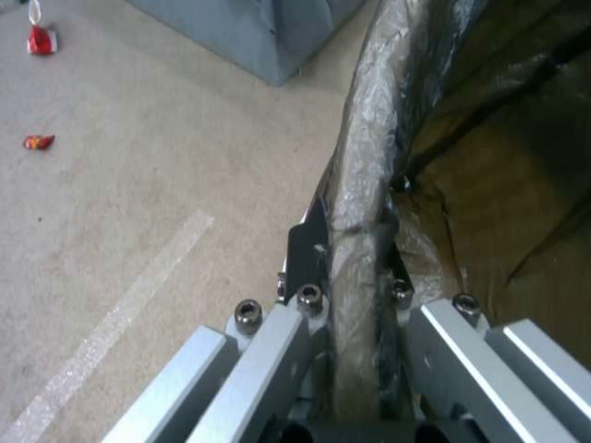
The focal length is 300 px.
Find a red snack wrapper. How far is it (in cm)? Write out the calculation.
Location: (34, 142)
Opposite edges: (23, 142), (52, 142)
Apparent size = 52 - 23 = 29 px
Actual size ~ 6.5 cm
Depth = focal length * actual size / apparent size = 300 * 6.5 / 29 = 67.2 cm
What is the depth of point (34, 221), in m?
0.607
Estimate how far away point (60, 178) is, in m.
0.660
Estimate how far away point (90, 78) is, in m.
0.828
